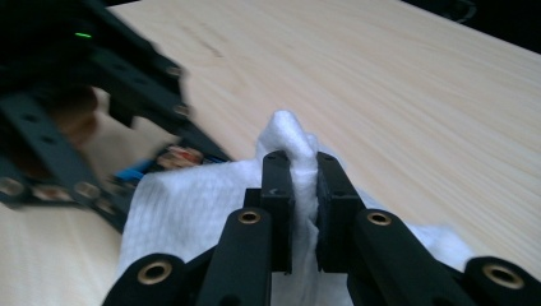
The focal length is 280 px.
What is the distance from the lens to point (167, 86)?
14.7 centimetres

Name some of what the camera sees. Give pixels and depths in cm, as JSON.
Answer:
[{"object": "wipe", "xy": [211, 211], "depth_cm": 9.2}]

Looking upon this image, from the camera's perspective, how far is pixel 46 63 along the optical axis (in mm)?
111

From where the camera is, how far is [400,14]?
41.5 centimetres

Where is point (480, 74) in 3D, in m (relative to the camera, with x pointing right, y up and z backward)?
(0.238, 0.089, -0.311)

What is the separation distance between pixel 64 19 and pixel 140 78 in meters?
0.038

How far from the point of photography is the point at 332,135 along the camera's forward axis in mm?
235

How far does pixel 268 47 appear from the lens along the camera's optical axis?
0.330 m

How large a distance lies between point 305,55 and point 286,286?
0.285 metres

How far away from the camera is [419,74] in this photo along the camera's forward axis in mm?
306

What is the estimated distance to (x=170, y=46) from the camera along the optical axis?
324 millimetres

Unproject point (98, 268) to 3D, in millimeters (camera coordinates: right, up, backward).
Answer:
(-97, -65, -155)

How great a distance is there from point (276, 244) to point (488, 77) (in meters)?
0.354

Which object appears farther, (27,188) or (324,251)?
(27,188)

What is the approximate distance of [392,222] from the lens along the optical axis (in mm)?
65

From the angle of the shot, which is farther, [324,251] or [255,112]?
[255,112]

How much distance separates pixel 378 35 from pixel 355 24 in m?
0.037

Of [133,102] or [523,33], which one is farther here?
[523,33]
